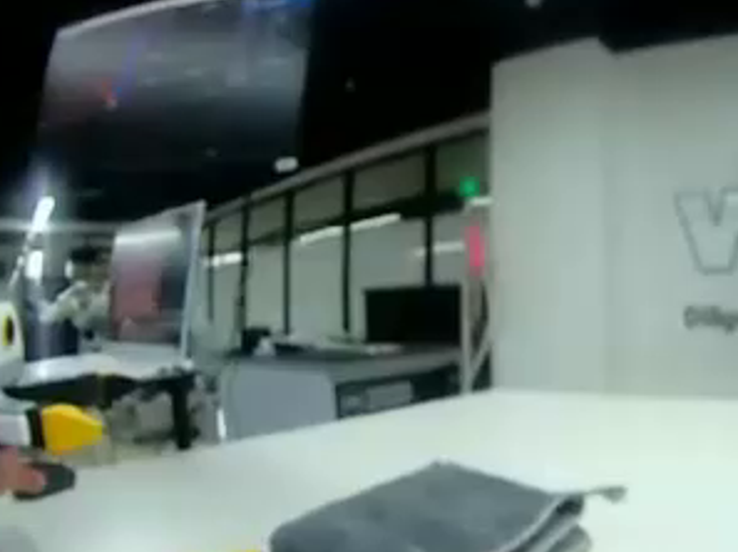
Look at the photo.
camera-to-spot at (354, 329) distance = 480 cm
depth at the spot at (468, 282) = 307 cm
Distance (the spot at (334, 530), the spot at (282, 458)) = 43 cm
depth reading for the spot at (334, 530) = 31 cm
